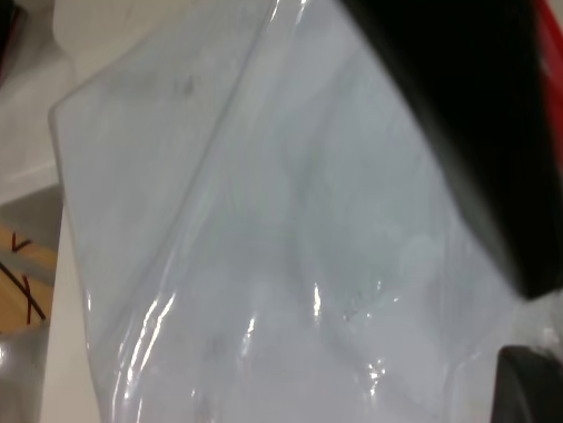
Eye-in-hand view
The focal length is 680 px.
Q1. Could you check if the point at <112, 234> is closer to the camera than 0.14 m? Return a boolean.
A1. false

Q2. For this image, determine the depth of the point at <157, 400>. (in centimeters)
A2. The depth is 25.8 cm.

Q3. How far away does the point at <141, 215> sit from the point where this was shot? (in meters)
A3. That's 0.306 m.

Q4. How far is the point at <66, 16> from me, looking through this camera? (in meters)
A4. Close to 0.422 m.

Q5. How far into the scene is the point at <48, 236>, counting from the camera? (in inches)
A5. Depth: 40.6 in.

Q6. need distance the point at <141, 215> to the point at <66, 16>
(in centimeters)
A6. About 18.3 cm.

